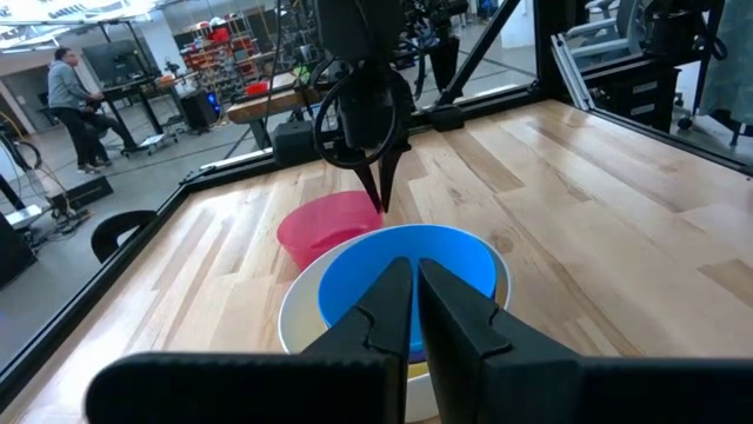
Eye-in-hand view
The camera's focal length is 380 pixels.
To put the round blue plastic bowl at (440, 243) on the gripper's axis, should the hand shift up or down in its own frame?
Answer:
down
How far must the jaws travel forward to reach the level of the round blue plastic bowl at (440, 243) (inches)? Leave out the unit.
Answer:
6.8
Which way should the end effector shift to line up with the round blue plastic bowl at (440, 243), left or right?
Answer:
right
